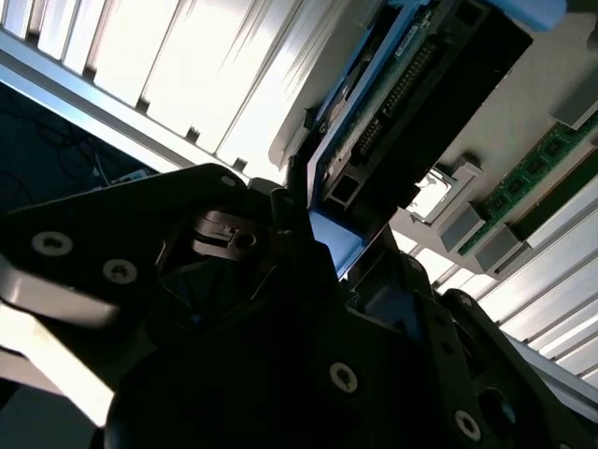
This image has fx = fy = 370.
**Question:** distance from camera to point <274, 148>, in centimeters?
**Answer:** 26 centimeters

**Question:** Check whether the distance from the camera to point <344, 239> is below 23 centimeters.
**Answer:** yes

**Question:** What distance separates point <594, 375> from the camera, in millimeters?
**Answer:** 372 millimeters

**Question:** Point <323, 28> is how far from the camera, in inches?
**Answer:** 9 inches

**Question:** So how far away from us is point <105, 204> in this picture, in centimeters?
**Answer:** 8 centimeters

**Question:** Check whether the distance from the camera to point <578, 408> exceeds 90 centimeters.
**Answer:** no

